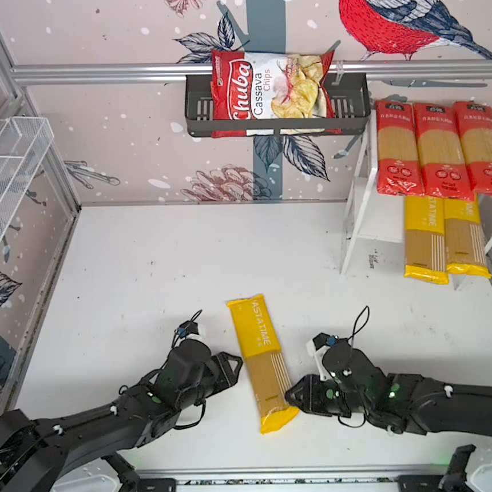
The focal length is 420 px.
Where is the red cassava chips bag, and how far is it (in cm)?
(286, 86), 88.6 cm
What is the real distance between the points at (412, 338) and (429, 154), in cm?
43.0
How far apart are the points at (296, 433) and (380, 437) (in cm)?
16.5
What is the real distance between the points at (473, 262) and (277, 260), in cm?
45.5
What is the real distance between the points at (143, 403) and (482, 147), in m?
0.798
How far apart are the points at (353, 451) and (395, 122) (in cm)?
67.7
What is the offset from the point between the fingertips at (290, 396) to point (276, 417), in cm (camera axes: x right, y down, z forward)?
-2.9, 3.8, -1.0
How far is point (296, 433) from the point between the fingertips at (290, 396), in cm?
7.2
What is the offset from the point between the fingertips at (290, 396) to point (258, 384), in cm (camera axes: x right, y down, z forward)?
-6.4, -1.1, 3.3
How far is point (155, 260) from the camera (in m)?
1.104
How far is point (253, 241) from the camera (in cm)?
113.8
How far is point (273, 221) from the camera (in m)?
1.261
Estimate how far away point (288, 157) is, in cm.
118.1
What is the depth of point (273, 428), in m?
0.823
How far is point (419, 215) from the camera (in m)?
0.958
